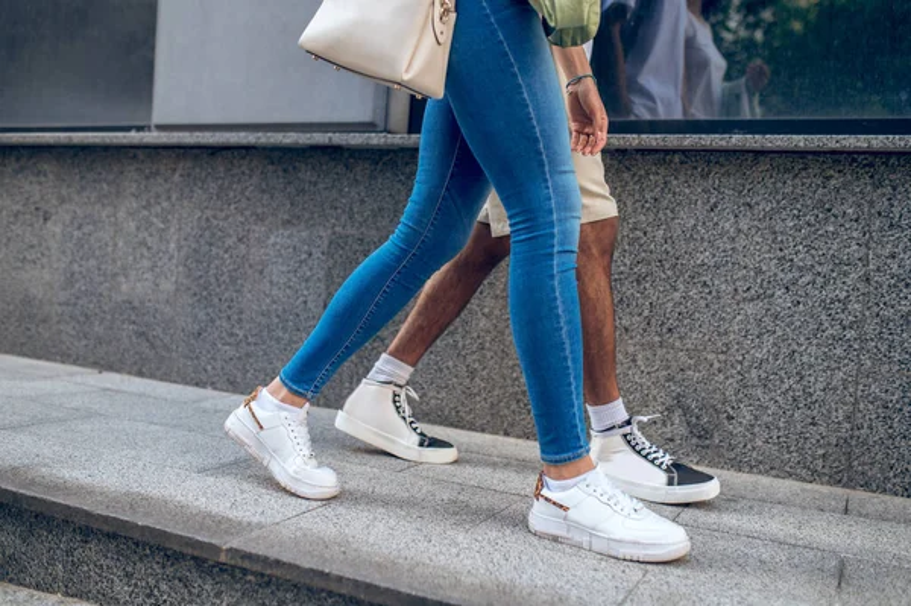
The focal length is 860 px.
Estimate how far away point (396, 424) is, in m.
2.70
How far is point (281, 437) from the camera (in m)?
2.17
